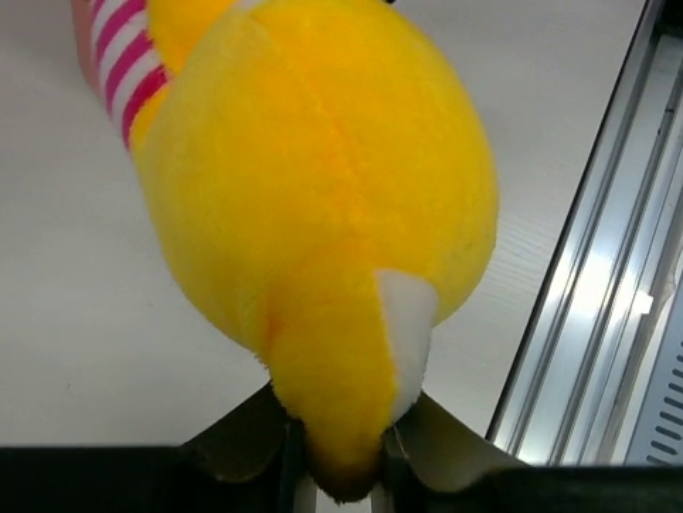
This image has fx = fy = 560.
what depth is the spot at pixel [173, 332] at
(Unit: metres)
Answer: 0.425 m
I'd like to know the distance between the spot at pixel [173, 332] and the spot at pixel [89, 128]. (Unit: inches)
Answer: 7.8 in
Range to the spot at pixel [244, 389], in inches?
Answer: 16.1 in
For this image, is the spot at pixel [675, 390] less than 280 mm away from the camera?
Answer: no
